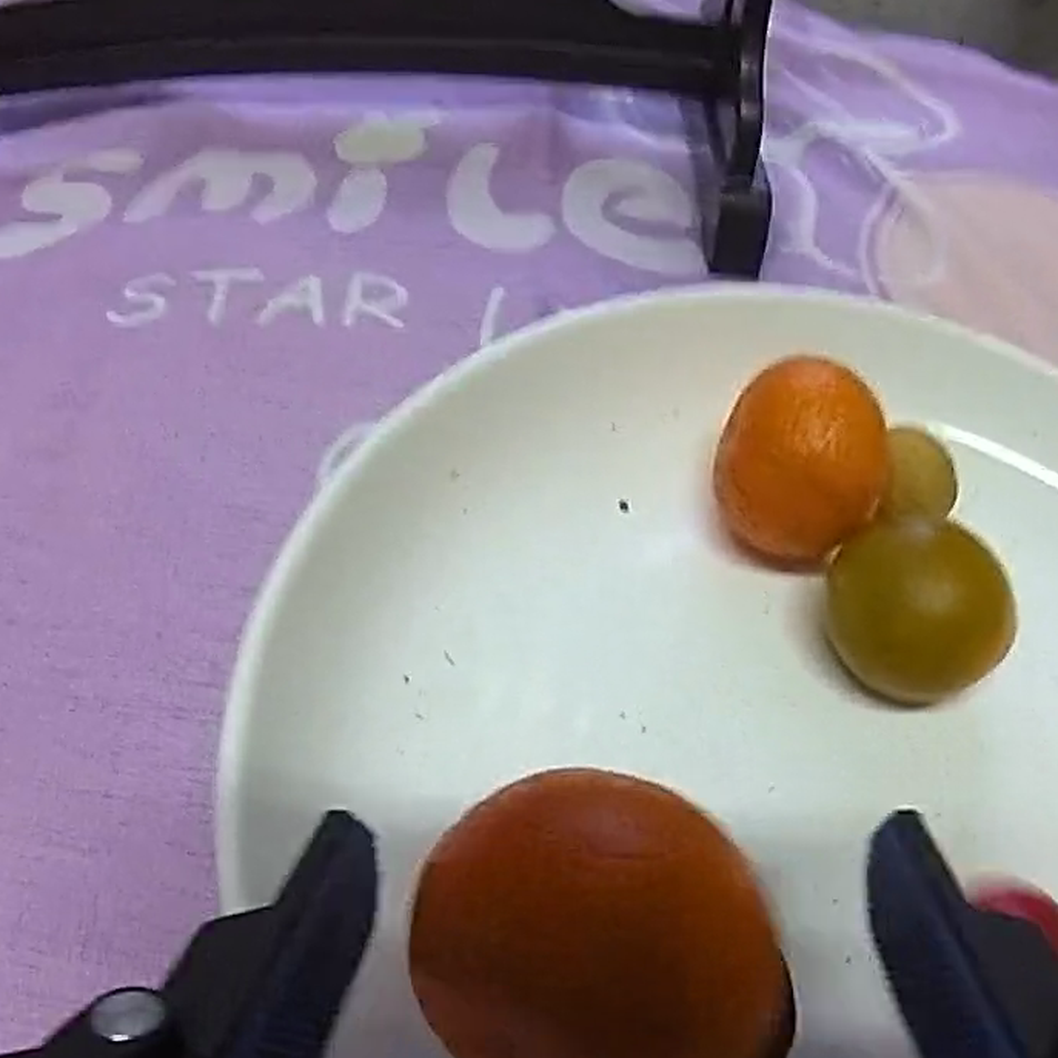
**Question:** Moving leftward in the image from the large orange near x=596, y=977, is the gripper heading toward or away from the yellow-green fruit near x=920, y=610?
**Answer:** away from

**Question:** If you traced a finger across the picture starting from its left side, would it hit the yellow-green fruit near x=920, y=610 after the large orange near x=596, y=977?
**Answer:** yes

